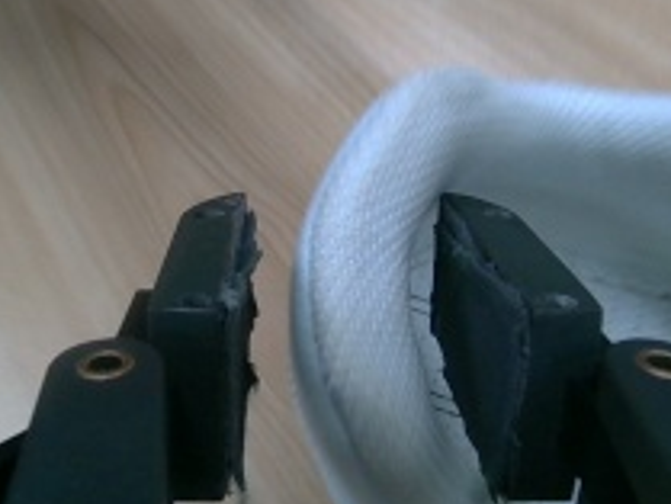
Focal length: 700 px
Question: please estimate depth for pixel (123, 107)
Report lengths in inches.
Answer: 9.1 in

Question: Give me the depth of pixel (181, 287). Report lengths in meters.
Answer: 0.080 m

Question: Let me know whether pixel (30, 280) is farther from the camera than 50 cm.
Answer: no

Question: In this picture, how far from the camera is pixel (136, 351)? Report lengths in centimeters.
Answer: 7.3 cm

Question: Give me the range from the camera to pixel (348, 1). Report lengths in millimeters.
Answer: 227 mm

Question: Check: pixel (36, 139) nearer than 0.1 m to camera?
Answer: no

